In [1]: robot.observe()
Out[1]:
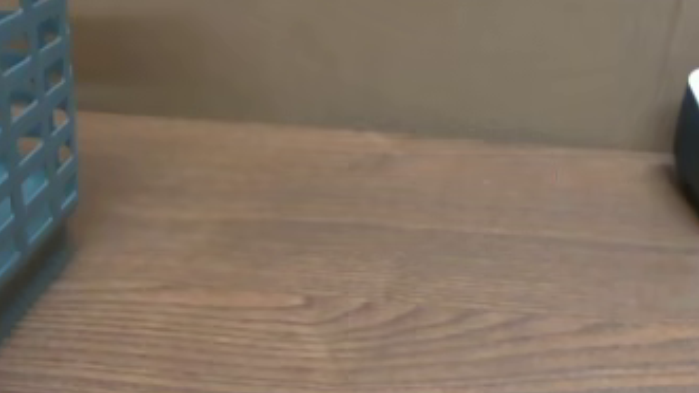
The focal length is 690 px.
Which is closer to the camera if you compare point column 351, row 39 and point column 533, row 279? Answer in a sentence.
Point column 351, row 39 and point column 533, row 279 differ in depth, and the closer of them is point column 533, row 279.
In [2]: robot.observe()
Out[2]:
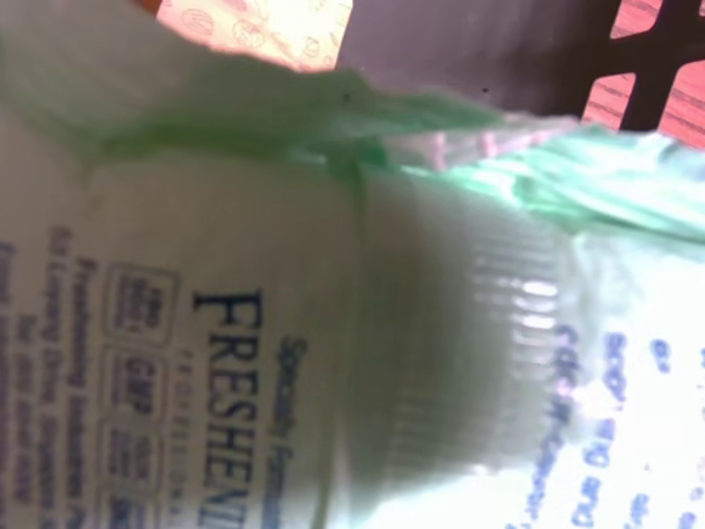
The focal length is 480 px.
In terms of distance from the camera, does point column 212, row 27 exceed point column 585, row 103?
No.
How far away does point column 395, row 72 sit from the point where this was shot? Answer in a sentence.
Point column 395, row 72 is at a depth of 5.2 in.
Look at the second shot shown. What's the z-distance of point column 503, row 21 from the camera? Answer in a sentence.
As far as I can tell, point column 503, row 21 is 5.4 in from the camera.
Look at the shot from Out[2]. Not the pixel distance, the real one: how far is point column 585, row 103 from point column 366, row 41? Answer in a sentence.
The distance of point column 585, row 103 from point column 366, row 41 is about 2.5 in.
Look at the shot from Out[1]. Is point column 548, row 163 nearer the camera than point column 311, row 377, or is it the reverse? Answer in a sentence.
For point column 548, row 163 versus point column 311, row 377, closer to the camera is point column 311, row 377.
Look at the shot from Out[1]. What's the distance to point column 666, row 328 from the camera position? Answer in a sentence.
Point column 666, row 328 lies at roughly 14.9 in from the camera.
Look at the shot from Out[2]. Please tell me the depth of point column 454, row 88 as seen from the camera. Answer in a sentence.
Measured from the camera, point column 454, row 88 is 5.4 in away.
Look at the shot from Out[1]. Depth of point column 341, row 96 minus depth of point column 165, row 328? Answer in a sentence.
The range offset of point column 341, row 96 beyond point column 165, row 328 is 9.8 in.
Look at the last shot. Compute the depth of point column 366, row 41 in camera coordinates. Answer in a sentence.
The distance from the camera to point column 366, row 41 comes out to 5.1 in.
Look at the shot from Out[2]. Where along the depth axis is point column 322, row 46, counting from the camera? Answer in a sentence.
Relative to the camera, point column 322, row 46 sits at a depth of 4.9 in.
